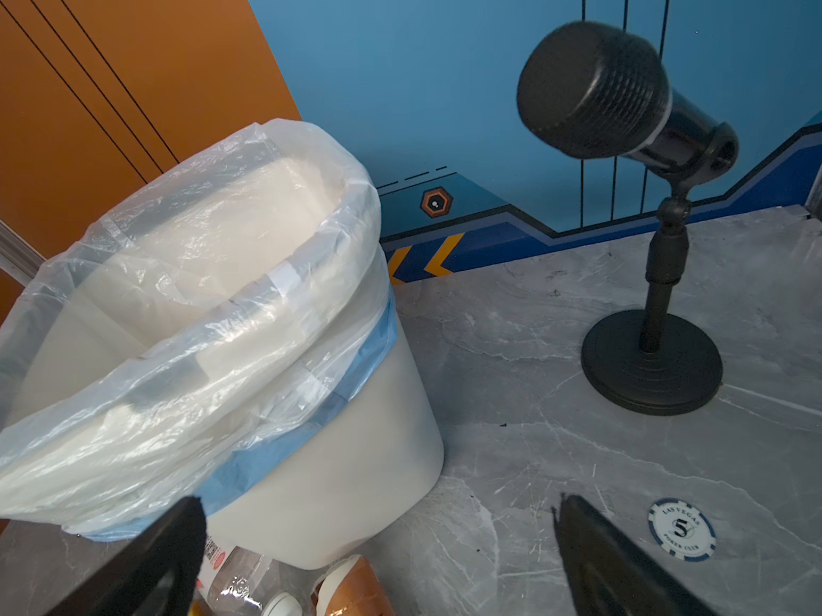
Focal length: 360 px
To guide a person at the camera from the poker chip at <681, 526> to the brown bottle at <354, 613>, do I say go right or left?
left
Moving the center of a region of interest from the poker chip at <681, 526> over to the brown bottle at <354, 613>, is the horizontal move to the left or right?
left
